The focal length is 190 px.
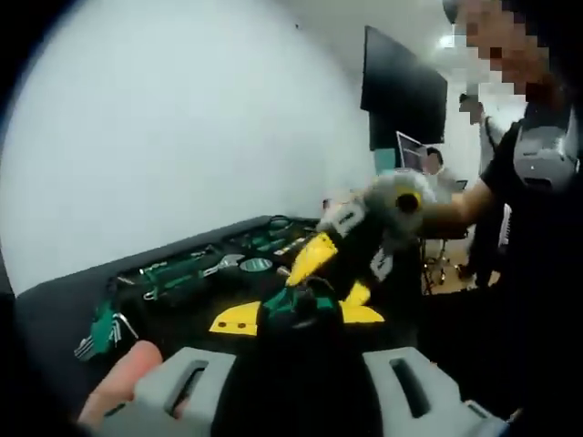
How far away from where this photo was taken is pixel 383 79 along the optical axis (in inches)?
19.74

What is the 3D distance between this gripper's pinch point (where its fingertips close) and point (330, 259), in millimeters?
57

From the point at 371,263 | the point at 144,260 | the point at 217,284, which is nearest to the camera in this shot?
the point at 371,263

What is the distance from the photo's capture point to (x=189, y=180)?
0.60m

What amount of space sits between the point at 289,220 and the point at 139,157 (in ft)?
1.78

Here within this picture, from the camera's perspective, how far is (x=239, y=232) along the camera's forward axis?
53.2cm

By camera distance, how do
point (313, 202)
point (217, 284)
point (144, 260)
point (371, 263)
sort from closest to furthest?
1. point (371, 263)
2. point (217, 284)
3. point (144, 260)
4. point (313, 202)

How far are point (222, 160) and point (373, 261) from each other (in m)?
0.70

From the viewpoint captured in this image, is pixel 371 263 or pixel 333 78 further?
pixel 333 78

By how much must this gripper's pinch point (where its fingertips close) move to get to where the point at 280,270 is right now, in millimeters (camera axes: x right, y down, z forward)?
(-21, 30, 165)

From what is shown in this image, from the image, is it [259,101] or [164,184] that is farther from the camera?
[259,101]

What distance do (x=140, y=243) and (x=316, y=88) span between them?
4.751ft

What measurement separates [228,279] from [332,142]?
1.43m

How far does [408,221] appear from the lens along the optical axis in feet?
0.59

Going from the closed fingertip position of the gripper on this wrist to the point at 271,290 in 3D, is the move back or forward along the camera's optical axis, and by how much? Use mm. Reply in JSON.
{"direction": "forward", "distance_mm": 108}

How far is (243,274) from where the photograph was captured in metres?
0.28

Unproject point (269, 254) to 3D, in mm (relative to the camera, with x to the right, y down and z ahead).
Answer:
(-50, 68, 358)

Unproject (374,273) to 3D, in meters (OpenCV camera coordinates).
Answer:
(0.082, 0.057, 0.181)

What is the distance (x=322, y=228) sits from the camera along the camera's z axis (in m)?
0.18

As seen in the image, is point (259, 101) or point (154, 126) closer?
point (154, 126)

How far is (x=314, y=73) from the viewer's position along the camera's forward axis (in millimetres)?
1175

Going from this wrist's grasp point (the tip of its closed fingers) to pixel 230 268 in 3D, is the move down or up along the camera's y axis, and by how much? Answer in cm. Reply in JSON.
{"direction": "down", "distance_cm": 3.2}

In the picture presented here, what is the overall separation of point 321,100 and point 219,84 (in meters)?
0.90

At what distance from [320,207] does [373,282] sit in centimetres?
121.4

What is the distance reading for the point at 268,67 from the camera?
0.81 m

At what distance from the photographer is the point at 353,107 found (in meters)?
1.81

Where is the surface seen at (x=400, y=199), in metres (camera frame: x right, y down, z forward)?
(0.107, -0.019, 0.176)
